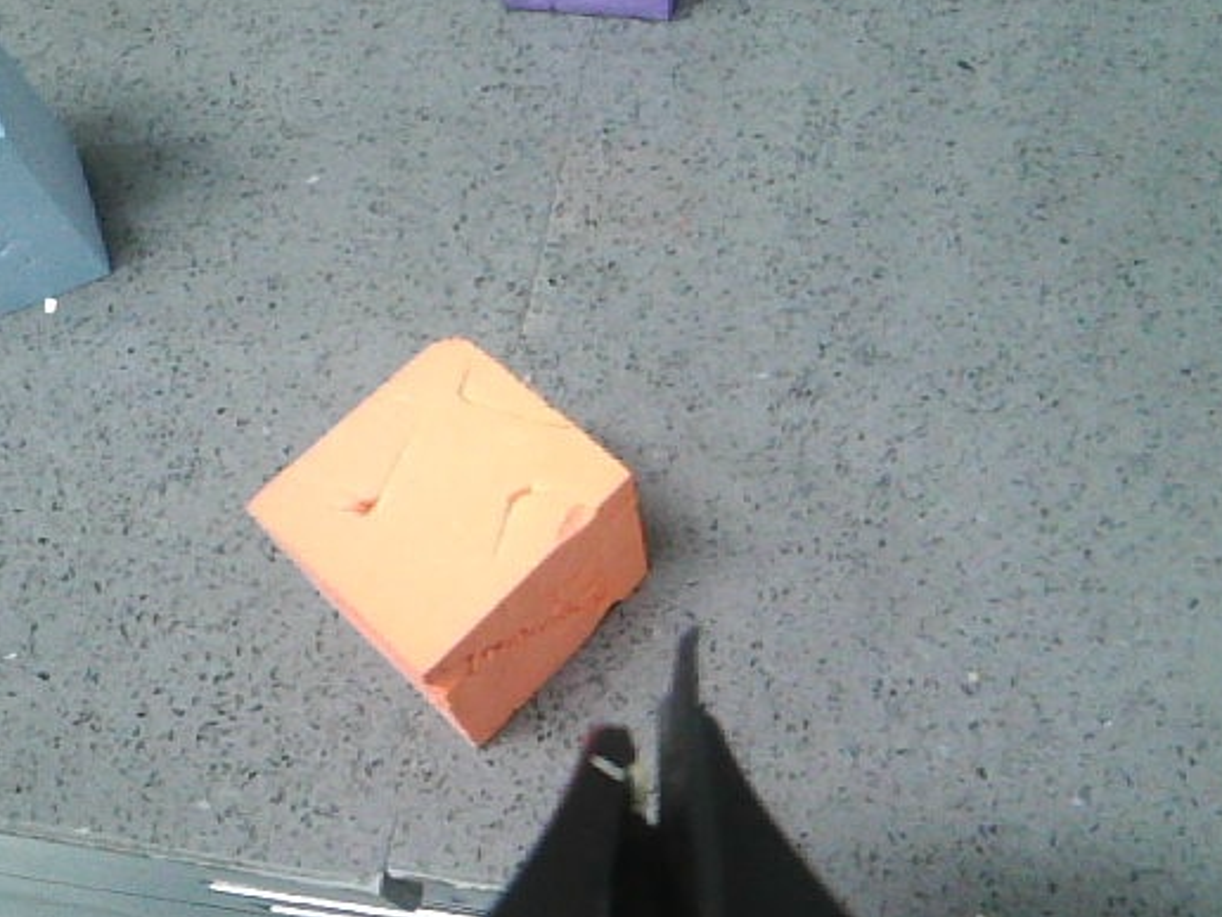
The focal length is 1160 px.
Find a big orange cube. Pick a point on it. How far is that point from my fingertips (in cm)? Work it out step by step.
Where the fingertips would meet: pixel (664, 814), depth: about 11.7 cm
Big orange cube: pixel (455, 515), depth: about 25.2 cm
Ahead = object depth - fingertip depth = 25.2 - 11.7 = 13.5 cm
Right of the fingertips: about -4.2 cm
Down from the fingertips: about -2.7 cm
Straight-line distance = sqrt(ahead^2 + right^2 + down^2) = sqrt(13.5^2 + (-4.2)^2 + (-2.7)^2) = 14.4 cm
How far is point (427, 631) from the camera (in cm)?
24.0
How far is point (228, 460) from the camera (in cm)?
33.2
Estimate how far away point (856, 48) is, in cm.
38.7
